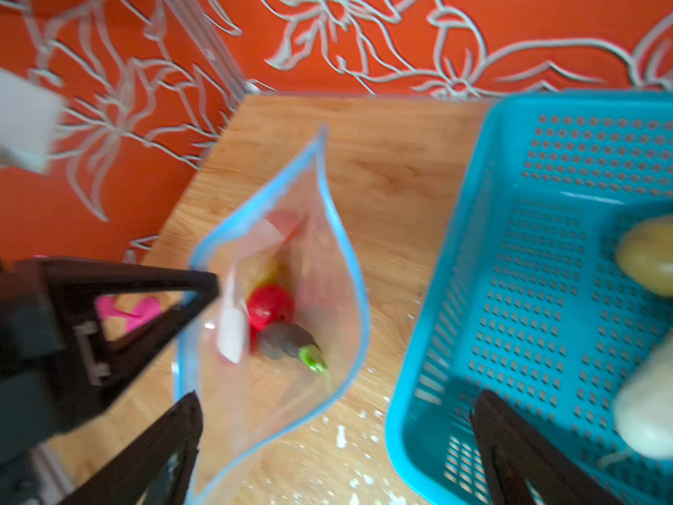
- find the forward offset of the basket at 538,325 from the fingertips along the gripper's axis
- approx. 16.4 cm
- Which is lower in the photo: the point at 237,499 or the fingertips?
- the point at 237,499
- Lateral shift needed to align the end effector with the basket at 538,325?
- right by 21.1 cm
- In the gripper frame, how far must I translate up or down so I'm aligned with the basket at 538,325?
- down by 11.6 cm
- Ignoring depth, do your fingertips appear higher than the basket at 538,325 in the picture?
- no
